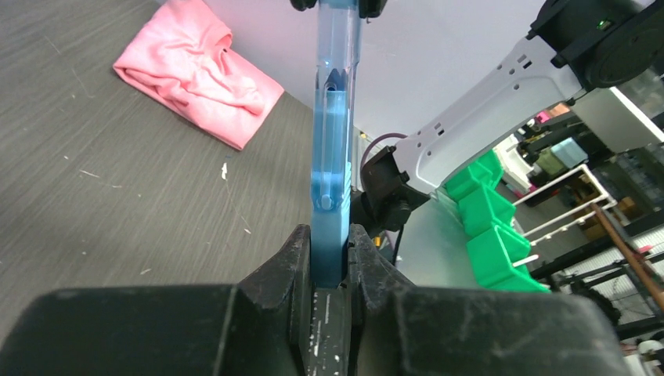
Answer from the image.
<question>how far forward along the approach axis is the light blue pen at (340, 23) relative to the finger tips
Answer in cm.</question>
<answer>About 1.4 cm along the axis.</answer>
